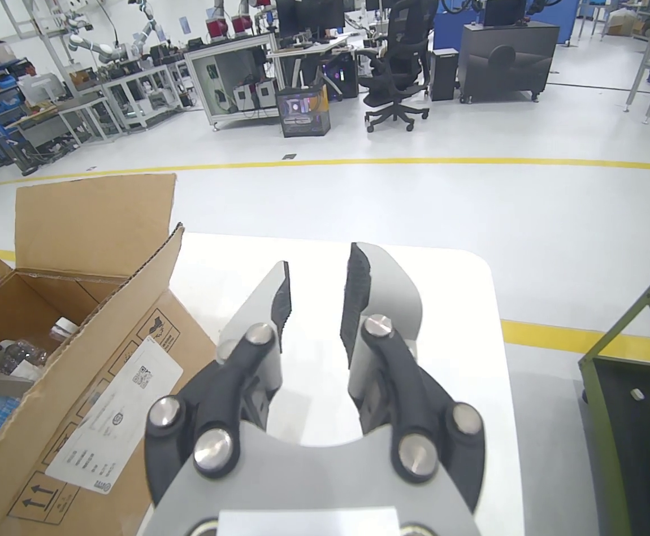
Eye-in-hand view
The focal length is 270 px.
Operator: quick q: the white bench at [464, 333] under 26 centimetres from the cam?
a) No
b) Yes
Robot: a
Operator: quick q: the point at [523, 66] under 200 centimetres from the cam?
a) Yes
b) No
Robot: b
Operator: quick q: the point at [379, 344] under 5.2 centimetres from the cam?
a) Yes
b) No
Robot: b
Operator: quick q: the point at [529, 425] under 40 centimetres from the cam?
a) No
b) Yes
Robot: a
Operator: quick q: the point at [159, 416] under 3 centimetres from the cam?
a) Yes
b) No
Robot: b
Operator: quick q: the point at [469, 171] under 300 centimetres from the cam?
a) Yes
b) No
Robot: a
